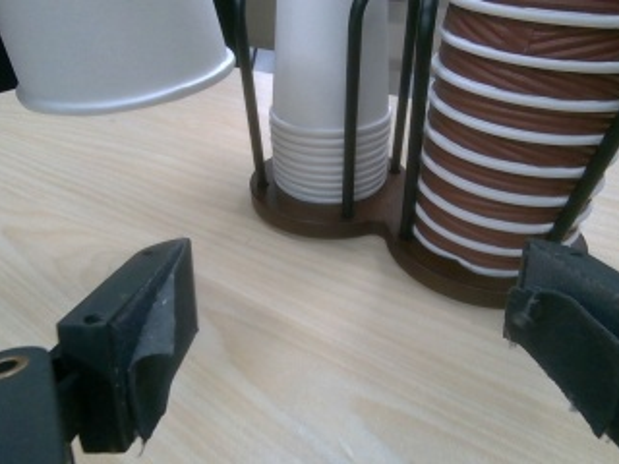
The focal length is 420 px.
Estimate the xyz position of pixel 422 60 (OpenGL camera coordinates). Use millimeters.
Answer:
(47, 71, -173)

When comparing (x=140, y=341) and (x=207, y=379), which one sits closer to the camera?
(x=140, y=341)

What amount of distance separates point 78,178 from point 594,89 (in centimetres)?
32.3

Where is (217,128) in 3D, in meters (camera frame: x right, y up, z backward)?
(-0.085, 0.095, -0.389)

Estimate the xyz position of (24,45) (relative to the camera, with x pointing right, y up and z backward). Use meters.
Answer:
(-0.085, 0.056, -0.126)

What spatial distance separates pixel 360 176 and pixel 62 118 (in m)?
0.337

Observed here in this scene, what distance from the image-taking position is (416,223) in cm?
22.0

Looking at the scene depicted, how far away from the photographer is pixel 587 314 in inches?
2.83

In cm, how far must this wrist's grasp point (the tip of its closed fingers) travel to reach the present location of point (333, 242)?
13.4

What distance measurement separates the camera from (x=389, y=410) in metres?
0.162

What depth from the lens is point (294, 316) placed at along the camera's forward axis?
202 millimetres

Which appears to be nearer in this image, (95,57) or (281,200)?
(95,57)

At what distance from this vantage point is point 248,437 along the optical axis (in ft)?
0.507

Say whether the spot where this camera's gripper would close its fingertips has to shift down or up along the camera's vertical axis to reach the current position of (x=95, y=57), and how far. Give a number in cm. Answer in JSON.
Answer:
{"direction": "up", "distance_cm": 5.8}

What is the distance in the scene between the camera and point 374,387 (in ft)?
0.556

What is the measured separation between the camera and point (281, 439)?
154mm

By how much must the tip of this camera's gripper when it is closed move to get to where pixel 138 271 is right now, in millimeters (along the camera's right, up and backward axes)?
(-42, -1, 33)

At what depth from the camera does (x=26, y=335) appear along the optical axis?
0.196 meters

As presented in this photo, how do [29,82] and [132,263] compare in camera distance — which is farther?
[29,82]

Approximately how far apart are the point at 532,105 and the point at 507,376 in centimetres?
10.8

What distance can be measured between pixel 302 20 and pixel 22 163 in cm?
26.7

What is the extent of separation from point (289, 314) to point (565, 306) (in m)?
0.141

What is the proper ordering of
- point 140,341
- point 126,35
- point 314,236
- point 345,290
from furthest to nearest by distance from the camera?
1. point 314,236
2. point 345,290
3. point 126,35
4. point 140,341

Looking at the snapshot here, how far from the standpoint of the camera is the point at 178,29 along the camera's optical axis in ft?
0.424

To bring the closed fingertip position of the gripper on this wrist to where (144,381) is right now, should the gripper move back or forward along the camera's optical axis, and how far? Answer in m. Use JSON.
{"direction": "back", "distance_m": 0.042}

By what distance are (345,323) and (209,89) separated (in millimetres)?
371

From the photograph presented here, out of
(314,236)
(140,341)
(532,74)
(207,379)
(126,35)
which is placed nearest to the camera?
(140,341)
